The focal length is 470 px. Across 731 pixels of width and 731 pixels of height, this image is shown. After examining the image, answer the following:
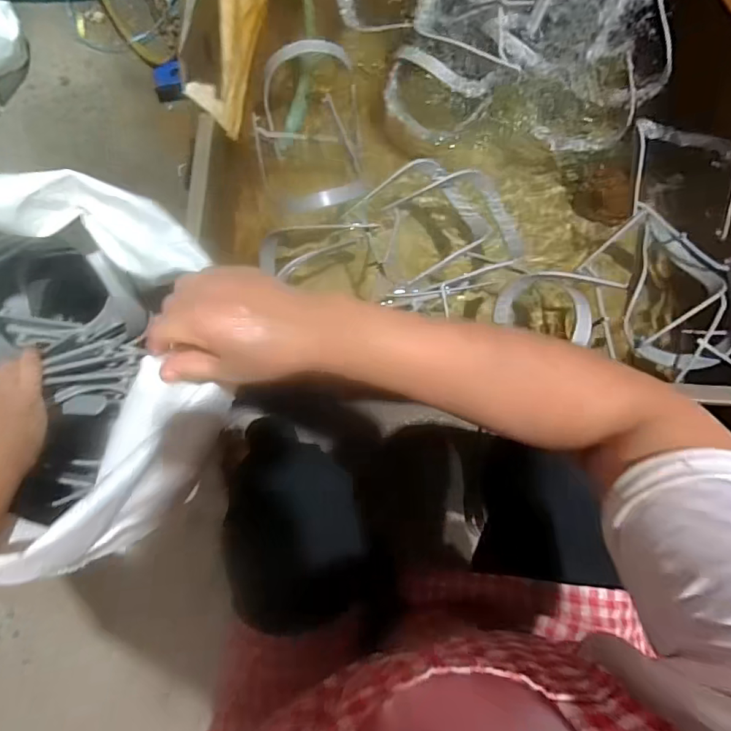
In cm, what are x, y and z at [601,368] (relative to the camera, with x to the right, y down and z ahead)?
(12.7, 0.0, 27.5)

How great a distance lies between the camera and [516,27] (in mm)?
749

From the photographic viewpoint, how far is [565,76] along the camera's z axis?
29.11 inches

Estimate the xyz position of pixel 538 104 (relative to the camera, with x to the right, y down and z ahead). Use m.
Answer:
(0.268, -0.417, 0.745)

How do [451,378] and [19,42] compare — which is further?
[19,42]

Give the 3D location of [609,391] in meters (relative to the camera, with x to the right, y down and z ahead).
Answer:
(0.129, 0.012, 0.272)

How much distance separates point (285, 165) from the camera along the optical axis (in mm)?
746

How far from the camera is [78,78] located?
86.1cm

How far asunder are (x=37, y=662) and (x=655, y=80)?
1355 millimetres

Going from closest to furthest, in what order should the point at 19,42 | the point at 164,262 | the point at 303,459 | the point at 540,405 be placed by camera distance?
1. the point at 540,405
2. the point at 164,262
3. the point at 303,459
4. the point at 19,42

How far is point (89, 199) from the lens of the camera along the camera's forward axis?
0.341m

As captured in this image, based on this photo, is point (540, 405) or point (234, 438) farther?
point (234, 438)

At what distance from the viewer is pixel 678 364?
71.8cm

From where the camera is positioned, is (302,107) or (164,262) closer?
(164,262)

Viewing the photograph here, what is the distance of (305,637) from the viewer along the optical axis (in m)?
0.400

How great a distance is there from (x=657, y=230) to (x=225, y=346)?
753 mm

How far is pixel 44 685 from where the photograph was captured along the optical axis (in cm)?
74.0

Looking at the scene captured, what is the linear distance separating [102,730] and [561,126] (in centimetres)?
118.6

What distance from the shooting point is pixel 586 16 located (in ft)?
2.484

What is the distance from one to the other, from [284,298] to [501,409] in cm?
15.2

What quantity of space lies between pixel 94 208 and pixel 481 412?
329 millimetres

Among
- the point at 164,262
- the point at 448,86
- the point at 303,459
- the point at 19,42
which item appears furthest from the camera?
the point at 19,42

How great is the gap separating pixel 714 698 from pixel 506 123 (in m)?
0.715
